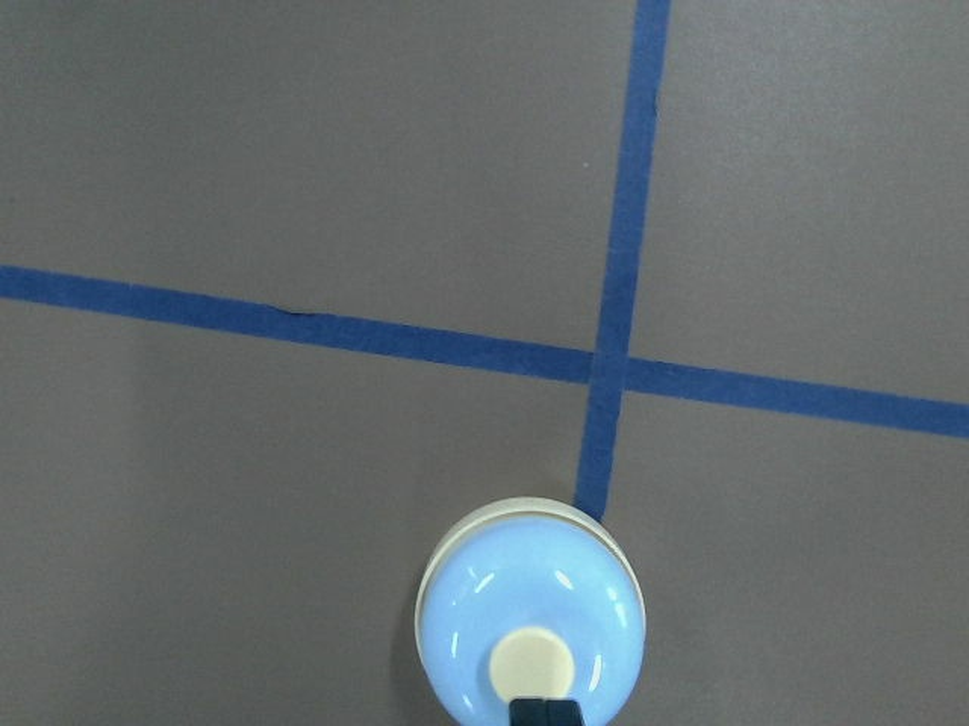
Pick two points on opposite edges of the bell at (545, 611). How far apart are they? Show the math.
Real size: about 6.0 cm
Edges: (415, 611), (644, 611)
Size in the image = 644 - 415 = 229 px
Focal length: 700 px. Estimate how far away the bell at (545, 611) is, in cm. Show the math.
Depth = focal length * real size / size in the image = 700 * 6.0 / 229 = 18.3 cm
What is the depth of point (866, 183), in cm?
20.7
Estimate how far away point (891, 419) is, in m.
0.21
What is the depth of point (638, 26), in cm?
20.8
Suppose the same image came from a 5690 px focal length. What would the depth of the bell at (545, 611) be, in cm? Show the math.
Depth = focal length * real size / size in the image = 5690 * 6.0 / 229 = 149.1 cm
